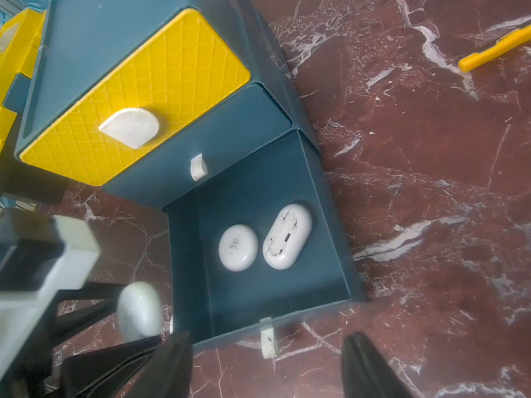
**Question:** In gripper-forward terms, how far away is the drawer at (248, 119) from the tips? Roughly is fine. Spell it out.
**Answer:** Twenty centimetres.

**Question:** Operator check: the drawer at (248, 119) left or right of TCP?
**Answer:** Left.

